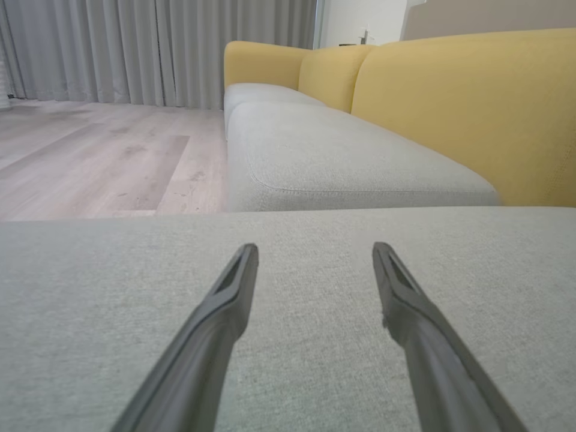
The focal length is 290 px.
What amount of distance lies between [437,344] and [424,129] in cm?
98.9

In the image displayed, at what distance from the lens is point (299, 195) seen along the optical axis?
483 millimetres

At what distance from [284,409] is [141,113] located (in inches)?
119.41

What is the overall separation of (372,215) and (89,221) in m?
0.28

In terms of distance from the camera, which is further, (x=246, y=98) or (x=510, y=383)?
(x=246, y=98)

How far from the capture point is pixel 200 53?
9.933ft

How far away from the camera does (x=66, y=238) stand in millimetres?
243

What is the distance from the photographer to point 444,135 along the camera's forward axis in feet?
2.70

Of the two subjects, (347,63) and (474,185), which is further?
(347,63)

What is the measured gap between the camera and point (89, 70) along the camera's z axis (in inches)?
115.09

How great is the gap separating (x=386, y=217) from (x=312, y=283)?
0.16 m

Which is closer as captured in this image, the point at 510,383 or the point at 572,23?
the point at 510,383

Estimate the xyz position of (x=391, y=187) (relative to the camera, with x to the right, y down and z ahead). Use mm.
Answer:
(187, -52, 521)

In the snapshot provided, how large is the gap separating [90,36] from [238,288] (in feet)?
12.05

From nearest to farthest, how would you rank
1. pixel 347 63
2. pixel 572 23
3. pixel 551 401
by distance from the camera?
pixel 551 401
pixel 572 23
pixel 347 63

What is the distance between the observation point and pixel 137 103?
3.13m

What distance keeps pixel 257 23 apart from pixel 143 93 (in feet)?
4.36

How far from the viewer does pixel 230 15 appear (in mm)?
2929

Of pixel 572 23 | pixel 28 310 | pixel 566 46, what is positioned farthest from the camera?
pixel 572 23

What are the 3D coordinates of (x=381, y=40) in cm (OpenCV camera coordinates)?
(56.4, -106.5, 176.4)

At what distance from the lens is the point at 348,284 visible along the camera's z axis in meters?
0.19

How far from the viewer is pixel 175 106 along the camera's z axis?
125.42 inches

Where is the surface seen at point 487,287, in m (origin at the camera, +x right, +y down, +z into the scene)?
(0.142, 0.050, 0.194)
